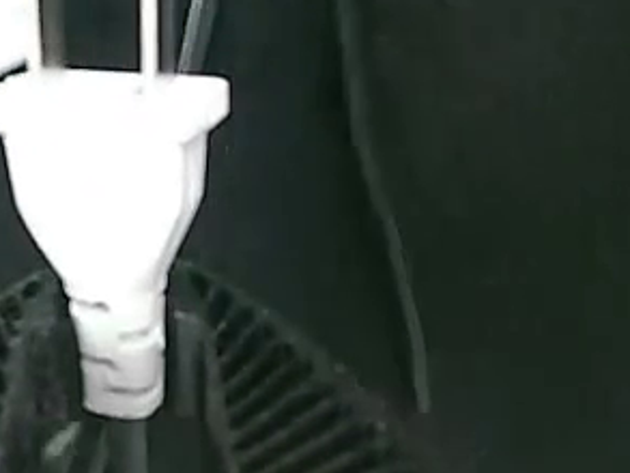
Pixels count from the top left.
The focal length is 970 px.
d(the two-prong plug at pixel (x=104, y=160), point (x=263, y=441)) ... 35 mm
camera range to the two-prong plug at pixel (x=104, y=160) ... 106 mm
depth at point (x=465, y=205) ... 193 mm
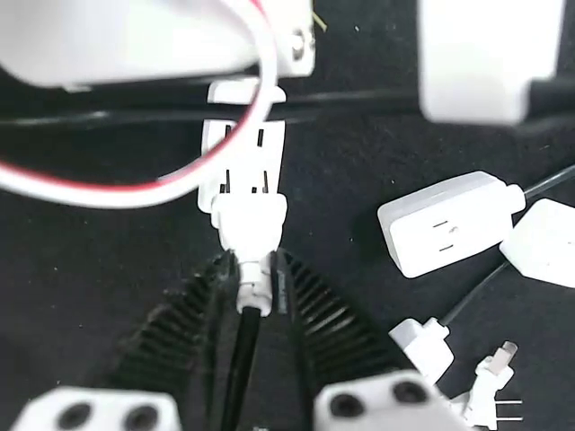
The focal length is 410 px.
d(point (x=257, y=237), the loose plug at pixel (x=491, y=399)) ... 182 mm
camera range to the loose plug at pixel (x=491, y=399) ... 225 mm
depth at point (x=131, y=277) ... 193 mm
